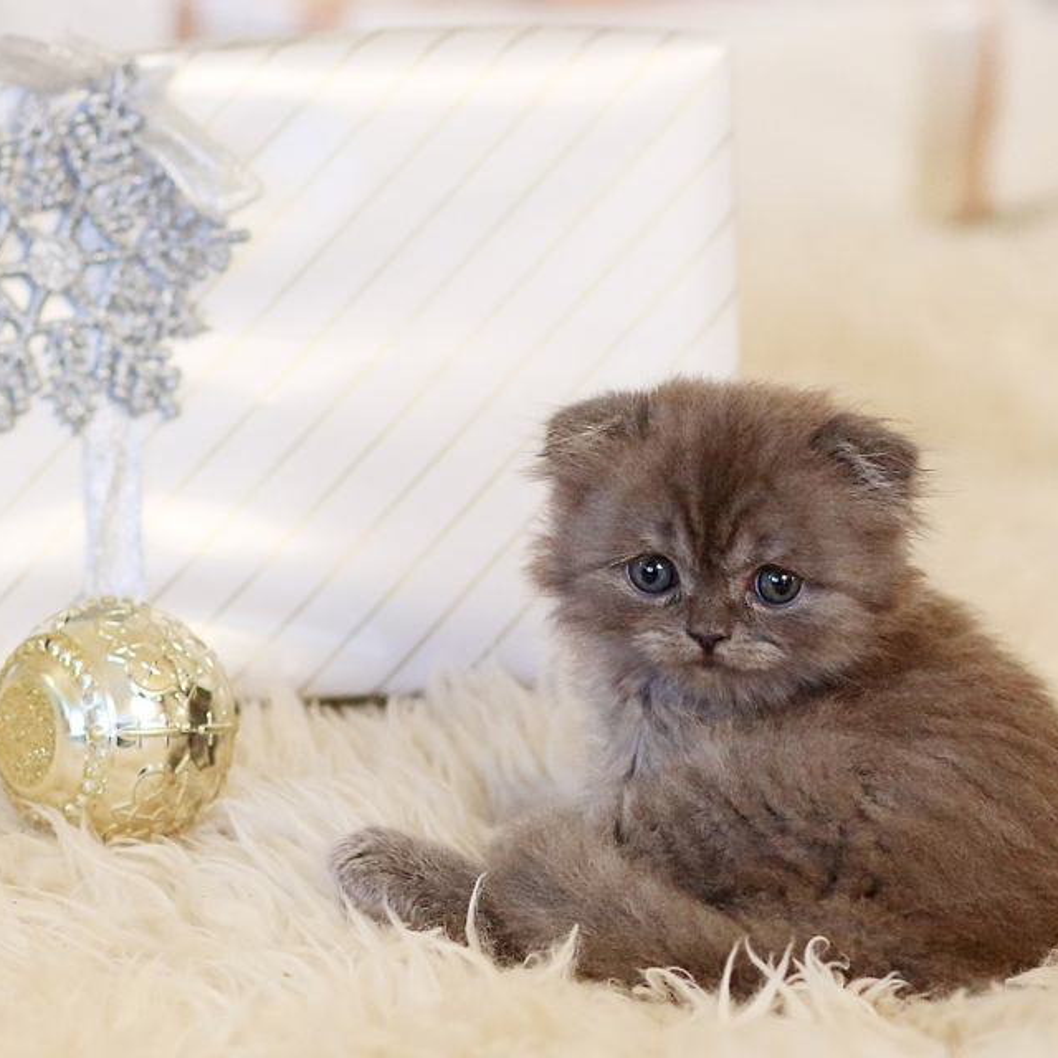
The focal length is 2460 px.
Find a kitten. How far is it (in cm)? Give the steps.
Position in the image: (769, 723)
Edges: (541, 473), (1040, 959)
Apparent size = sqrt((1040 - 541)^2 + (959 - 473)^2) = 697 px
True size ≈ 19.5 cm
Depth = focal length * true size / apparent size = 2460 * 19.5 / 697 = 68.8 cm
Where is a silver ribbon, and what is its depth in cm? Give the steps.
Position in the image: (209, 197)
Edges: (123, 58), (128, 599)
Apparent size = sqrt((128 - 123)^2 + (599 - 58)^2) = 541 px
True size ≈ 18.6 cm
Depth = focal length * true size / apparent size = 2460 * 18.6 / 541 = 84.6 cm
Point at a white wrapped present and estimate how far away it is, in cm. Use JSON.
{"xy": [300, 357], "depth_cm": 87.4}
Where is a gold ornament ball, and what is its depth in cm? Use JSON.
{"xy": [114, 721], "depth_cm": 73.7}
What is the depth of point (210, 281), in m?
0.868
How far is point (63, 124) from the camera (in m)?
0.845
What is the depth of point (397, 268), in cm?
87.2
